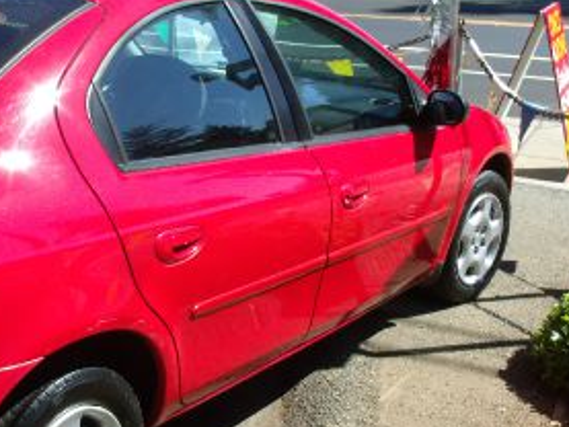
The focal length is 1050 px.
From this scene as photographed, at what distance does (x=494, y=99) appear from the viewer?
9268 mm

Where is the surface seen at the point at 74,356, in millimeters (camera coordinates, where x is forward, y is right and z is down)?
(2744, -555, 378)

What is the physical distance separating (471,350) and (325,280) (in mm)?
1314

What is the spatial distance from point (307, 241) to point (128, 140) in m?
0.89

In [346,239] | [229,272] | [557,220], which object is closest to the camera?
[229,272]

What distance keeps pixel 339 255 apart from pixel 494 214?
5.93 feet

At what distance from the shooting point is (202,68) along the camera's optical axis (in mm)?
3446

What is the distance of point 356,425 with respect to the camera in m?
4.01

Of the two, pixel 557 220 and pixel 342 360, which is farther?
pixel 557 220

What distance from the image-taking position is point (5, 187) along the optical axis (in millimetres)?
2546

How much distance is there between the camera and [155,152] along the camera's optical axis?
306 centimetres

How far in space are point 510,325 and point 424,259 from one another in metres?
0.75

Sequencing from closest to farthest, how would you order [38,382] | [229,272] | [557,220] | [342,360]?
[38,382] < [229,272] < [342,360] < [557,220]

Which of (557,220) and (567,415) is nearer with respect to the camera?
(567,415)

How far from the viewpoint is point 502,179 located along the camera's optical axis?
5486mm

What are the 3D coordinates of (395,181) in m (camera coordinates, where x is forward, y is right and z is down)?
(4.23, 0.43, -0.12)

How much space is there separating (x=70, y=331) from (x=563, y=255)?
4.28m

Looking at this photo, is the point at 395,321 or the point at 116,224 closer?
the point at 116,224

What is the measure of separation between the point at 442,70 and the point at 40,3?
14.4ft

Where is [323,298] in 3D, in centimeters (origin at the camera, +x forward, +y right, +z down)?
(386, 14, 31)

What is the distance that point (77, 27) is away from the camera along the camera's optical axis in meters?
2.98

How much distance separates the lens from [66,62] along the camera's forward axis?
2.87 m

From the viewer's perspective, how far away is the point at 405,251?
4474mm
